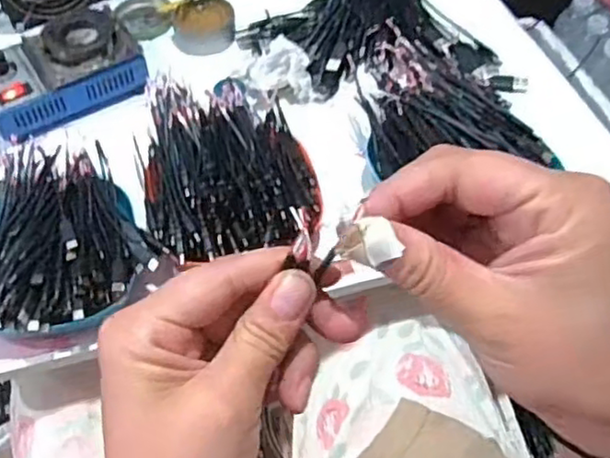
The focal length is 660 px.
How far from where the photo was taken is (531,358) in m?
0.226

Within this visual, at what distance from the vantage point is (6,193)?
1.621 feet

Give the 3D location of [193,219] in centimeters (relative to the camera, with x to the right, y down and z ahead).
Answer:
(-8.4, -0.6, 47.6)

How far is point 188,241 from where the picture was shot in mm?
473

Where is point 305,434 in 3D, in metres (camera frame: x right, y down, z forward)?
(-0.003, 0.180, 0.570)

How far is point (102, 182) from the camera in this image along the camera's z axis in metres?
0.509

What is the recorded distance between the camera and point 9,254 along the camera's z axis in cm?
44.9

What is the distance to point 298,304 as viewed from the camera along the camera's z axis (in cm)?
24.0

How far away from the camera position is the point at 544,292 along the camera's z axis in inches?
8.79

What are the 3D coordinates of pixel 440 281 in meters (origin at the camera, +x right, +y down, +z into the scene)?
(0.045, 0.018, 0.230)

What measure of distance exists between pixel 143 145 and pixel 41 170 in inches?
3.47

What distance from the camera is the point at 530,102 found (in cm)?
62.3

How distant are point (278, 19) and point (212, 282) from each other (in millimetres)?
514

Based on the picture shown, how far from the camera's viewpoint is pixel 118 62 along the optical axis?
609mm

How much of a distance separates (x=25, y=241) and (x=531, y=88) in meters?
0.462

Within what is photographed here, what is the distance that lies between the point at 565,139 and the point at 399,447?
307 mm
